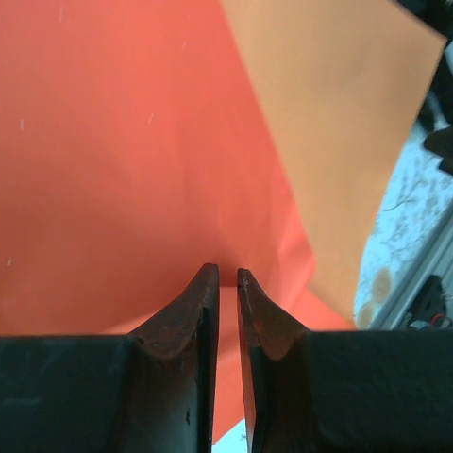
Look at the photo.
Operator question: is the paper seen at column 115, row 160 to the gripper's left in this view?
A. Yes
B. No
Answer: A. Yes
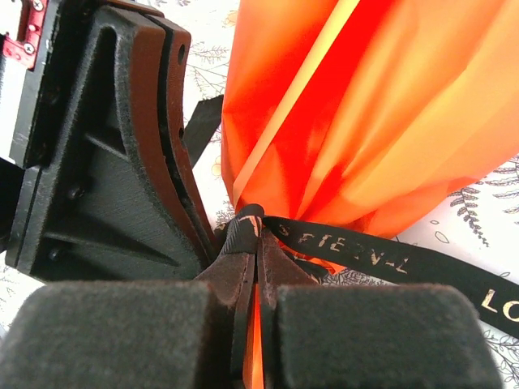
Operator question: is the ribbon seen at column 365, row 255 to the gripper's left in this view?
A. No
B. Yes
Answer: A. No
